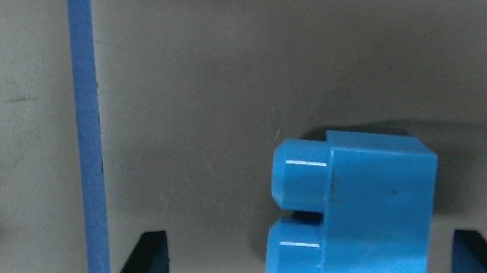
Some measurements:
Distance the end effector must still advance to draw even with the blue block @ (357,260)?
0.7 centimeters or so.
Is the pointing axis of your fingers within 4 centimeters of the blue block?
yes
